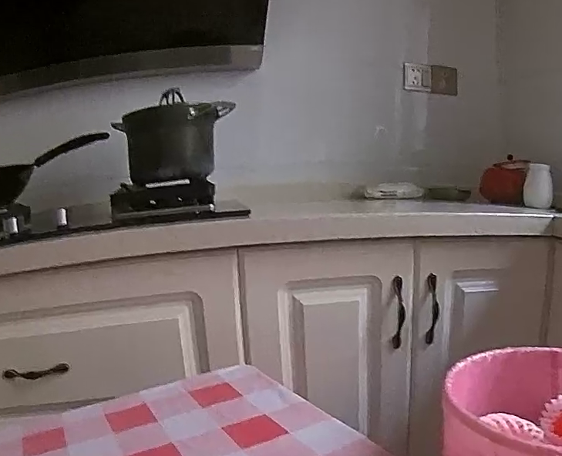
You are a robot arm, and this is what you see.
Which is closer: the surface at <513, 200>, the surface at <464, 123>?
The surface at <513, 200>.
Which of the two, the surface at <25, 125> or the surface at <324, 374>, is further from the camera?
The surface at <25, 125>.
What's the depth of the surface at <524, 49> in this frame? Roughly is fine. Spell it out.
One hundred twenty-two centimetres.
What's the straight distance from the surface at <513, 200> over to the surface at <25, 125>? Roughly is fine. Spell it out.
One hundred thirty-three centimetres.
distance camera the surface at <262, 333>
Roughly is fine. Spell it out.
Seventy-seven centimetres.
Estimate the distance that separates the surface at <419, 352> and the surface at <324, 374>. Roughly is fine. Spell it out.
Eighteen centimetres.
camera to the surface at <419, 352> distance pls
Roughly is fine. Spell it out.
Eighty-one centimetres.
